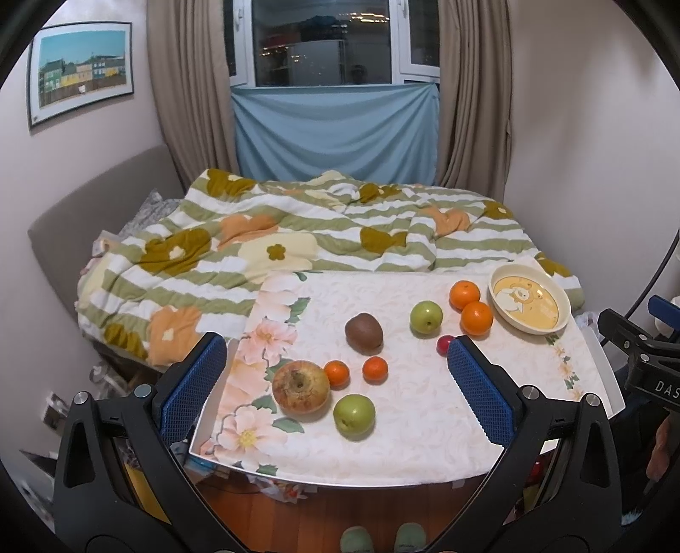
Prompt: depth of the surface at (205, 391)
Response: 8 cm

Prompt: From this vantage point, how far off is the surface at (326, 43)?
Response: 119 cm

Prompt: What is the distance between the camera and the surface at (219, 292)?
Response: 78 cm

Prompt: How far does the camera sit from the surface at (484, 314)?
Response: 37 cm

Prompt: I need the depth offset of the surface at (377, 115) relative to the surface at (533, 123), please.
Response: 50 cm

